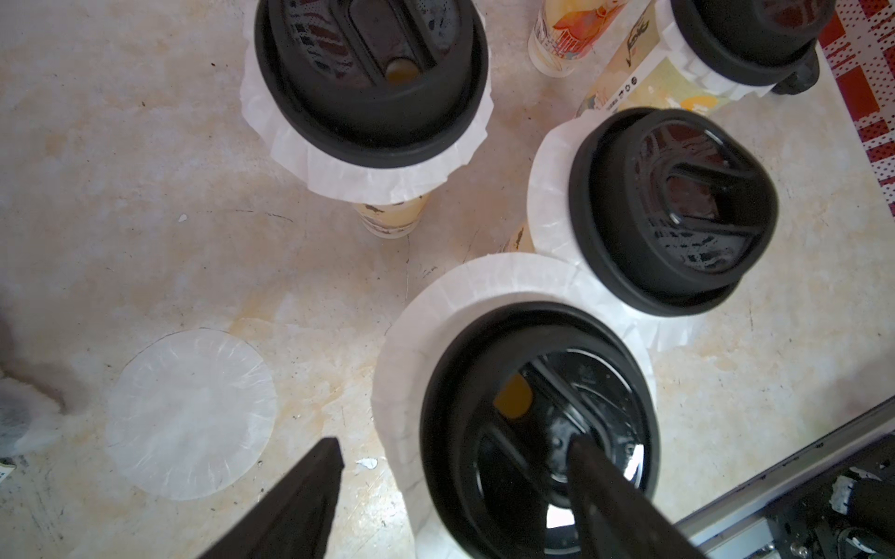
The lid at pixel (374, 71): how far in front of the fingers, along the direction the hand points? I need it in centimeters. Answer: Approx. 6.4 cm.
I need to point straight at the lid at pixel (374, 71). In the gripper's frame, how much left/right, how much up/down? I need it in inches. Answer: The sideways and vertical offset from the gripper's axis to the lid at pixel (374, 71) is 1.1 in left and 3.9 in up.
